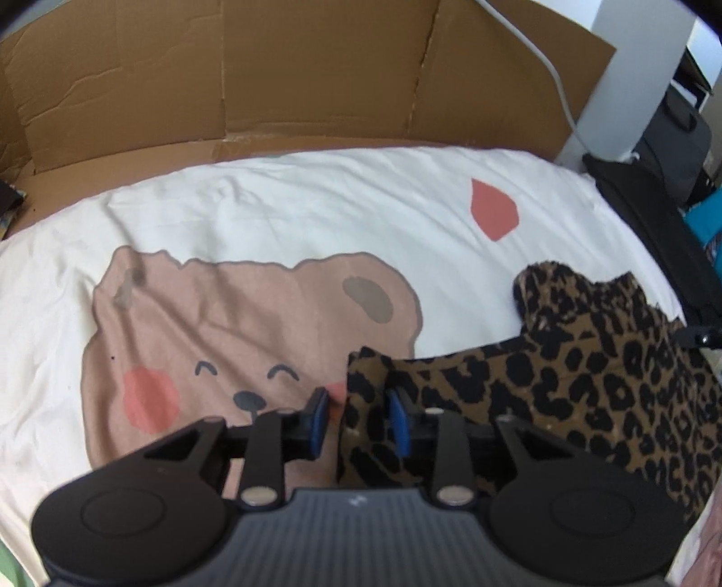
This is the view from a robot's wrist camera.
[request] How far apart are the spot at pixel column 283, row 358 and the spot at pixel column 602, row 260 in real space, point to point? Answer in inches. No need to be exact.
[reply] Roughly 12 in
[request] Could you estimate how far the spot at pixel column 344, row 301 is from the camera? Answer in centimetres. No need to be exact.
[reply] Roughly 18 cm
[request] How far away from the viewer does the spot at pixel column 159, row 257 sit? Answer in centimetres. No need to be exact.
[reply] Roughly 17 cm
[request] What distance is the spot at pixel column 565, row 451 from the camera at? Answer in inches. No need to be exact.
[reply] Roughly 3 in
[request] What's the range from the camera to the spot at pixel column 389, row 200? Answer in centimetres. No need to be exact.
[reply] Roughly 23 cm
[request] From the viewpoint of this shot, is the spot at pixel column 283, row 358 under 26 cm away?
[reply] Yes
